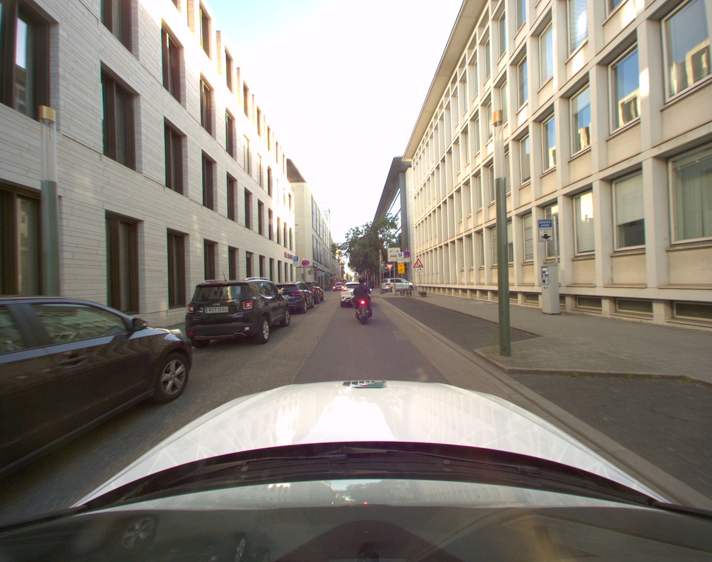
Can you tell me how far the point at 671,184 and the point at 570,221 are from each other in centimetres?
269

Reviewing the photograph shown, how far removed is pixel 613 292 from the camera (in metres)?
7.18

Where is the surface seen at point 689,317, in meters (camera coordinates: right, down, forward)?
(7.19, 0.82, 5.84)

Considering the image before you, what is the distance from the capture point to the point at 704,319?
555cm

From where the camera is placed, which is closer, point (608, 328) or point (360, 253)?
point (608, 328)

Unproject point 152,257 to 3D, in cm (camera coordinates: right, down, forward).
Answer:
(-707, -74, 902)

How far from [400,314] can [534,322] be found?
214 inches

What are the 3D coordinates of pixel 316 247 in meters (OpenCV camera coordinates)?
(-8.42, -5.93, 50.45)

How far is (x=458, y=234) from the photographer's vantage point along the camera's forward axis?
17.4 metres

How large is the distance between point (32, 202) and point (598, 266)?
14654 mm

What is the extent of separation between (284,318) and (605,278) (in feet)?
32.0

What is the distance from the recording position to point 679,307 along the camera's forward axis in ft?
19.7

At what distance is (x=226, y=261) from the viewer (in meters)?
14.3

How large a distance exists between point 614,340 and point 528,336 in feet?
4.96

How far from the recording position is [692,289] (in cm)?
551

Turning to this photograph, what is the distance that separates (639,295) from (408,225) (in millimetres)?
43702

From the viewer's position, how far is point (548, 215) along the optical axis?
9.97 meters

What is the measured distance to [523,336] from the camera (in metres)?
6.56

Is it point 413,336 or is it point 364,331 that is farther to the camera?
point 364,331

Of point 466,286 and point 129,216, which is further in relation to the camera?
point 466,286

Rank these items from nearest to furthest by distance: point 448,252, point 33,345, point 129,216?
point 33,345, point 129,216, point 448,252

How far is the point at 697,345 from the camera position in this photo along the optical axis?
468 centimetres

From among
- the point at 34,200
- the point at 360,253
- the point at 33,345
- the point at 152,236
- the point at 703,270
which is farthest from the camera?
the point at 360,253
